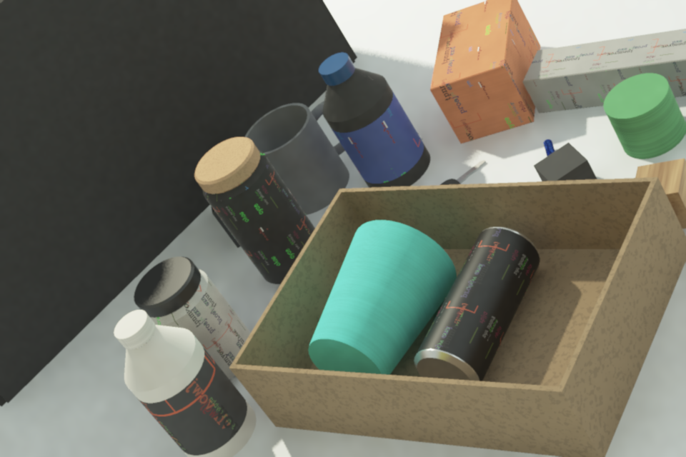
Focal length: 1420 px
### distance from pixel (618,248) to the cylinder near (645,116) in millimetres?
117

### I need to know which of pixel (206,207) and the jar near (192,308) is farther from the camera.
pixel (206,207)

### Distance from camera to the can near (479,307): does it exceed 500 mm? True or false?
True.

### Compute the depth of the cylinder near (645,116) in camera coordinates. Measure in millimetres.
1145

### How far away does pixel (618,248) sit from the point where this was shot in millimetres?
1107

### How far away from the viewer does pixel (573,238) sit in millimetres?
1123

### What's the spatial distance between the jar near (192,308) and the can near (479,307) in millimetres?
254

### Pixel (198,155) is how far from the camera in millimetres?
1435

